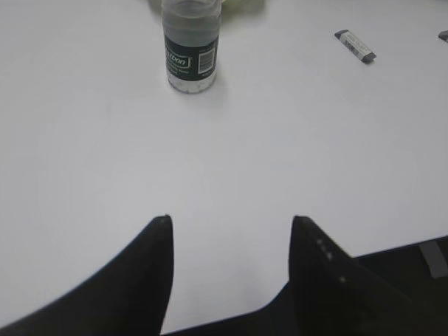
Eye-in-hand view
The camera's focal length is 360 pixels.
How far ahead of the fingertips, along the gripper's axis, is the bottle at [190, 3]?
Still 0.247 metres.
how far left-right is the bottle at [190, 3] relative to the hand
I'd say 0.033 metres to the left.
I'm the arm. In my wrist camera, how far is the bottle at [190, 3] above or below where I'm pointing?
0.078 metres up relative to the gripper axis.
